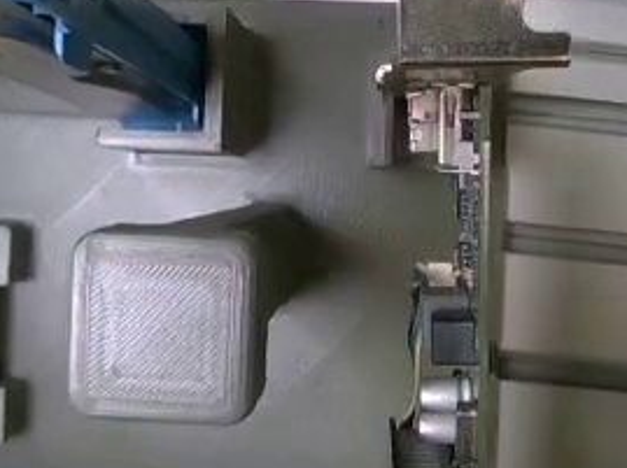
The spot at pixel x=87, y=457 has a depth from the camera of 0.284 m.
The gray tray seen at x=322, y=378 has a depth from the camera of 0.278 m.
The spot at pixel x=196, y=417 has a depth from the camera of 0.139 m.
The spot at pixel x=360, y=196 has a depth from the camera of 0.275 m.
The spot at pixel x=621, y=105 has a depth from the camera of 0.273 m.
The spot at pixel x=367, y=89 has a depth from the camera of 0.273 m.
